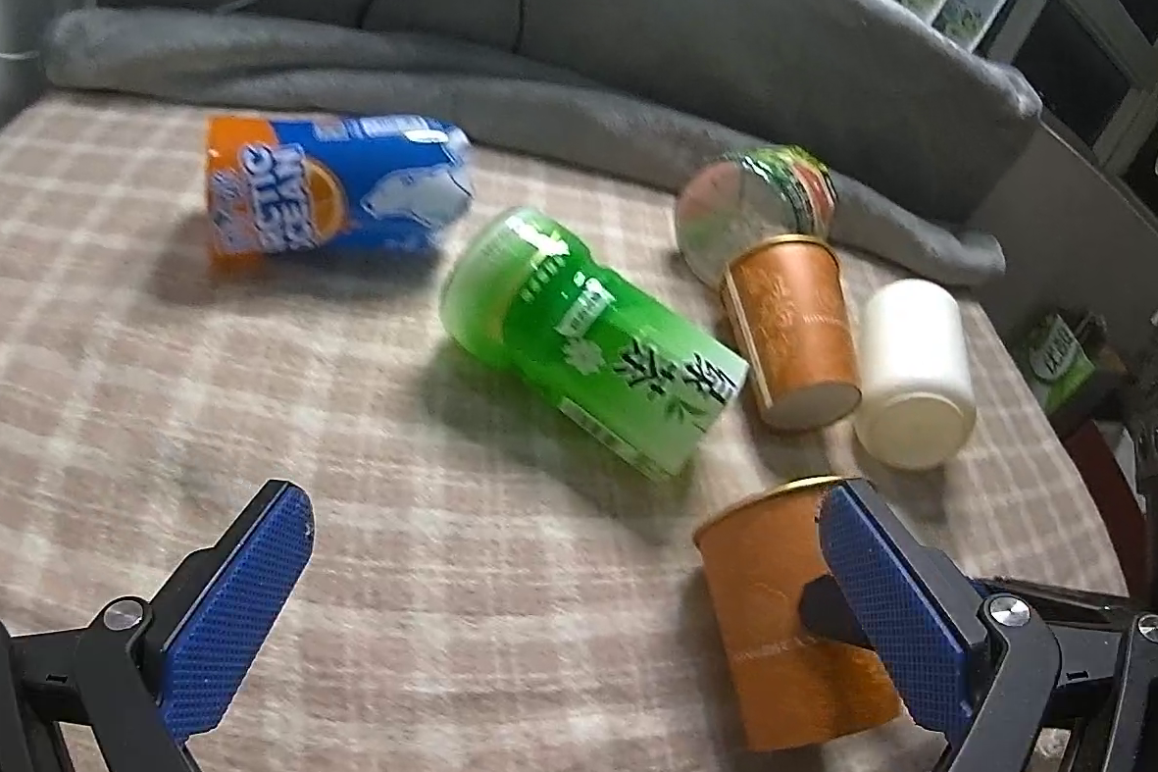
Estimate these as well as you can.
Measured horizontally, which side edge of the photo is a longer distance from the white cup near <914, 416>: right or left?
Options: right | left
left

If rows were numbered upward starting from the bottom edge, which of the green bottle near <528, 300> or the white cup near <914, 416> would be in a higher-numbered row?
Options: the white cup | the green bottle
the green bottle

Counting items across the picture from one side, which side, right or left, should you count from for the orange paper cup near <805, 690> to be counted before the green bottle near <528, 300>?
Options: right | left
right

If this photo were rotated 90 degrees clockwise, would the green bottle near <528, 300> be above or below the white cup near <914, 416>?
Options: above | below
above

Zoomed in at the bottom of this image and scrolling up, which of the white cup near <914, 416> or the orange paper cup near <805, 690> comes into view first?
Options: the orange paper cup | the white cup
the orange paper cup

In 'the green bottle near <528, 300> is ___ the camera than the orange paper cup near <805, 690>', which phrase, closer to or farther from, would make the sentence right?
Options: farther from | closer to
farther from

